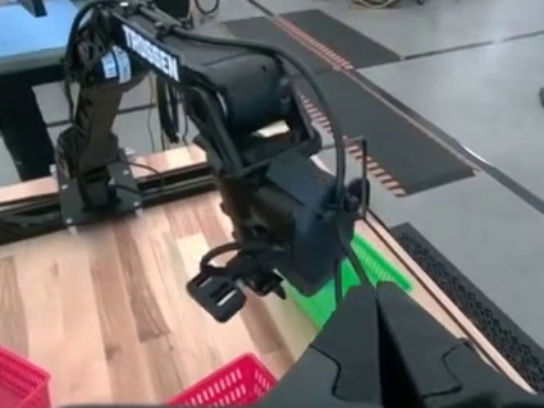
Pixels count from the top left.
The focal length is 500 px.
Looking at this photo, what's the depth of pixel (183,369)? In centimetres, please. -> Roughly 61.0 cm from the viewpoint.
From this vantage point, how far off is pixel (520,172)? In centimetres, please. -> Estimated at 242.9 cm.
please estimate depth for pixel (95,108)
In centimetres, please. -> Roughly 64.8 cm.
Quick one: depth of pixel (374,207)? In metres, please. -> Approximately 2.267 m.
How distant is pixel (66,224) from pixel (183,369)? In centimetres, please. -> Around 36.7 cm.
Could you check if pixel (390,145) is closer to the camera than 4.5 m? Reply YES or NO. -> YES
